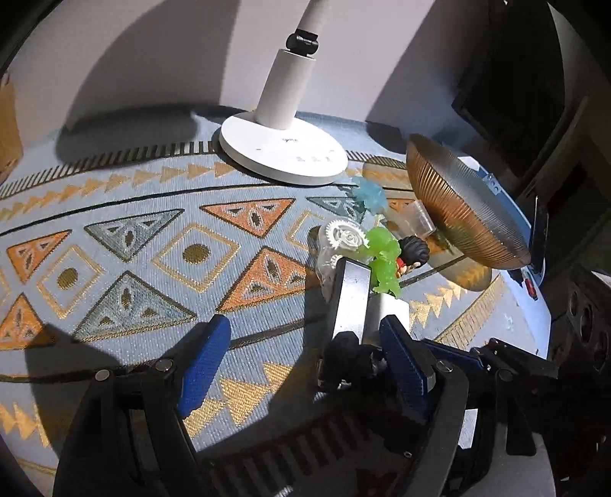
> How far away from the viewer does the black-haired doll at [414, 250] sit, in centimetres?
around 18.6 centimetres
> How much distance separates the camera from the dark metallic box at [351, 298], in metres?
around 0.136 metres
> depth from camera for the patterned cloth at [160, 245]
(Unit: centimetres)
around 13.8 centimetres
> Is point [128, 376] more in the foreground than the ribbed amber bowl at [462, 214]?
yes
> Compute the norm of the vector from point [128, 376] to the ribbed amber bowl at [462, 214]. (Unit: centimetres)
around 28.4 centimetres
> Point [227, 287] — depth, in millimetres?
around 139 millimetres
